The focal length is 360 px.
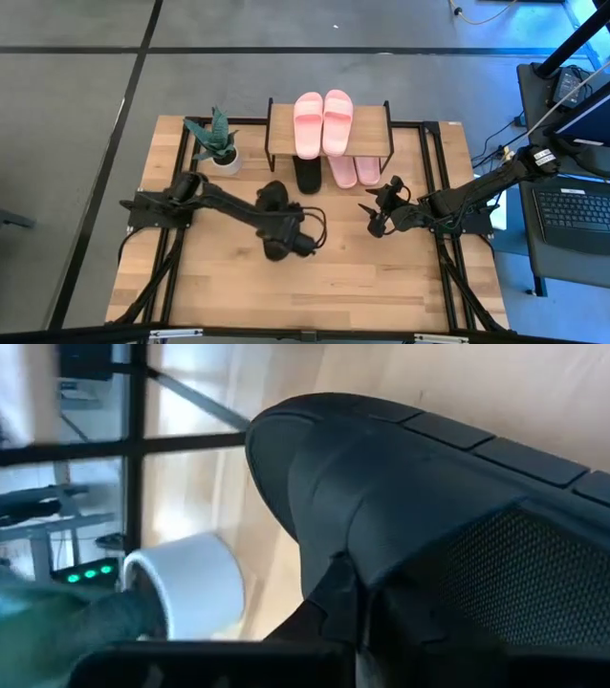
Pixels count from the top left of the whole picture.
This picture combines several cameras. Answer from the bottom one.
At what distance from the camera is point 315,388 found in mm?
235

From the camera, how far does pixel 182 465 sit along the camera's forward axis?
0.36m

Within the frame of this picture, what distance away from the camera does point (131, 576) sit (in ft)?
0.99

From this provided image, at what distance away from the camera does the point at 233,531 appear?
32.5 centimetres

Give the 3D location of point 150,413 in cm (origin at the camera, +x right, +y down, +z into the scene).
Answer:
(-16.7, -11.1, 38.9)

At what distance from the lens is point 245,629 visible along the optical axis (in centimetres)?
34.1

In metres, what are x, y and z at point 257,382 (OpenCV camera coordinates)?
(-0.035, -0.101, 0.271)

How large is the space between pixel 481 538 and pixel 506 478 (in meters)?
0.02

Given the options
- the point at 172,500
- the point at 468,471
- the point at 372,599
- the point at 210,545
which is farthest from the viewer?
the point at 172,500

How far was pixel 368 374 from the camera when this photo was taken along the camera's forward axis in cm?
20.8

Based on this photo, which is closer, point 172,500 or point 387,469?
point 387,469

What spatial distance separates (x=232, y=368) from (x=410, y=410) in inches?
7.73

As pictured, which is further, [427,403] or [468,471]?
[427,403]

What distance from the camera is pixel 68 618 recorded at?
25.4 centimetres

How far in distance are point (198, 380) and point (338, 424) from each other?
9.17 inches

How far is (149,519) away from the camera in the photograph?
0.44m

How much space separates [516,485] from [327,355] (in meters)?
0.17
